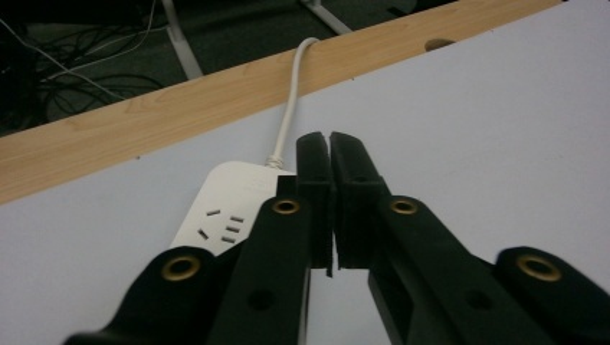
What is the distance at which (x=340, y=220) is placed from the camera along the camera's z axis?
8.5 cm

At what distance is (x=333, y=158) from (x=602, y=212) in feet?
0.784

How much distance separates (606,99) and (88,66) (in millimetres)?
1632

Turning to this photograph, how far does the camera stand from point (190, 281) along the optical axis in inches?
2.31

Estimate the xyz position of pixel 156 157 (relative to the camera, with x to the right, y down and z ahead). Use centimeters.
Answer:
(-11.2, -1.1, 23.7)

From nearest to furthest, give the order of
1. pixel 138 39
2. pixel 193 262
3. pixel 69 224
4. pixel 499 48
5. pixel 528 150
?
pixel 193 262 → pixel 69 224 → pixel 528 150 → pixel 499 48 → pixel 138 39

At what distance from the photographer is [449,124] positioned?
272 millimetres

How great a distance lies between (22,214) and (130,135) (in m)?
0.097

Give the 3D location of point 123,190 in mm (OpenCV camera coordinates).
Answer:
(-127, 13, 219)

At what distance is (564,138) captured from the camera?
263 mm

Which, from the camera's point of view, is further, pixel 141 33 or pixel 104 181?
pixel 141 33

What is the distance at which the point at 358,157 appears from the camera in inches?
3.72

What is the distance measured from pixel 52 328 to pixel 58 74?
1.485 metres

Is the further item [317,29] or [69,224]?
[317,29]

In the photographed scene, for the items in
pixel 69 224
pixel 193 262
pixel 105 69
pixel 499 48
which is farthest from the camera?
pixel 105 69

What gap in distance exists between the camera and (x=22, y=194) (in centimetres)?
23.5

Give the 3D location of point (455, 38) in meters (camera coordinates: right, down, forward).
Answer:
(0.188, -0.166, 0.383)

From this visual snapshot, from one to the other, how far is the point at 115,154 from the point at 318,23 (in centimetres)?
153.3

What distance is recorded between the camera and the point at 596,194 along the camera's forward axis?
0.229 meters

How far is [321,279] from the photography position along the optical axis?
188 millimetres

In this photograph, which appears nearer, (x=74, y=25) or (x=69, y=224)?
(x=69, y=224)

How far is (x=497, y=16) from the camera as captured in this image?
0.420 meters

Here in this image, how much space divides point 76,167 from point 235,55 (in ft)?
4.132
